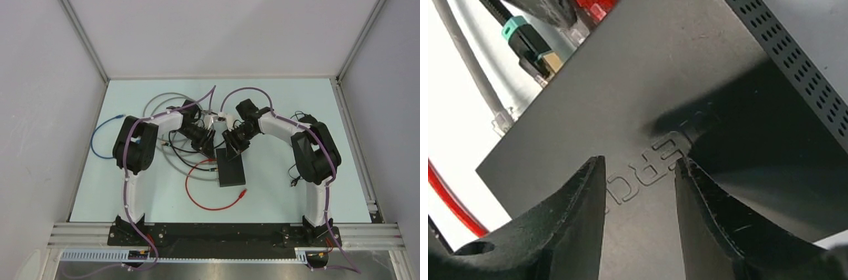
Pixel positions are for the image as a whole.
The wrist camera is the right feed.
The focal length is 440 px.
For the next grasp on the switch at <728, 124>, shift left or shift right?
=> Right.
